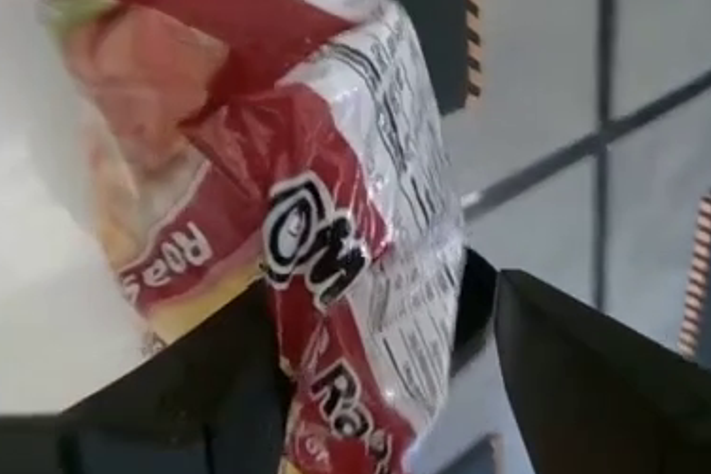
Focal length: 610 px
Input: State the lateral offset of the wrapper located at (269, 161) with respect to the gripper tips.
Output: left: 2.1cm
